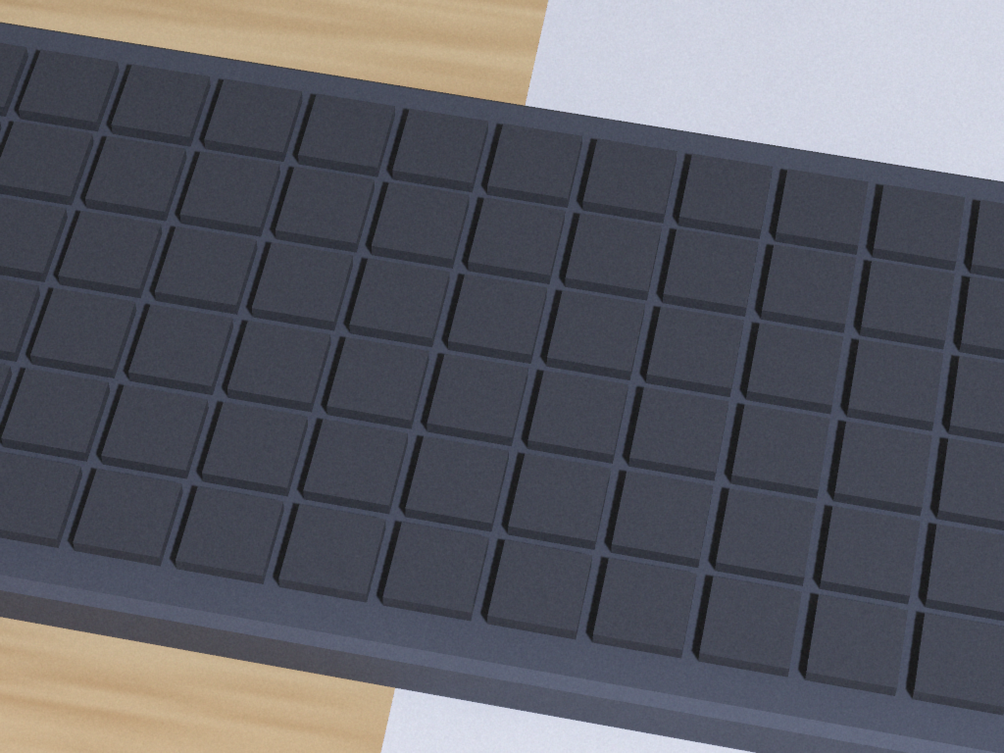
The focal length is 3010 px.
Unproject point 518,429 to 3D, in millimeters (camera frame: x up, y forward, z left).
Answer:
(-10, 559, -3)

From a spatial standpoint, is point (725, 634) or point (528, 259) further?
point (528, 259)

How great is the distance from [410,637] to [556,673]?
27 millimetres

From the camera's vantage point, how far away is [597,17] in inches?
25.05

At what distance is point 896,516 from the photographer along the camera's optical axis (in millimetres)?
549

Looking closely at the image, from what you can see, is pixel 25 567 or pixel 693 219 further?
pixel 693 219

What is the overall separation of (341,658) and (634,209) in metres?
0.110

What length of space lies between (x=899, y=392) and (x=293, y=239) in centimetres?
12.0

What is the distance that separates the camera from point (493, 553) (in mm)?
544

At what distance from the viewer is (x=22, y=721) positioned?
0.539 metres

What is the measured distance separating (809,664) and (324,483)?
0.308 ft

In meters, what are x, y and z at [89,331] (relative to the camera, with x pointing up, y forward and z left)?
(0.008, 0.567, 0.078)

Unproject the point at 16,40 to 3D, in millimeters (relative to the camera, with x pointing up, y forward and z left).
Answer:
(68, 612, 99)

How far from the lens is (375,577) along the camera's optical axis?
0.541 meters

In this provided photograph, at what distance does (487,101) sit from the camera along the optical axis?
60.4 cm

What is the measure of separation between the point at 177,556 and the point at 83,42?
0.415 ft

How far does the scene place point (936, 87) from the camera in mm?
626

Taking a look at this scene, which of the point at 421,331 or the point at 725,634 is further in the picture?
the point at 421,331

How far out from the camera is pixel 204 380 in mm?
561

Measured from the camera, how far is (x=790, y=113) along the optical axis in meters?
0.622

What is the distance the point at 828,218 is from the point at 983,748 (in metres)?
0.116
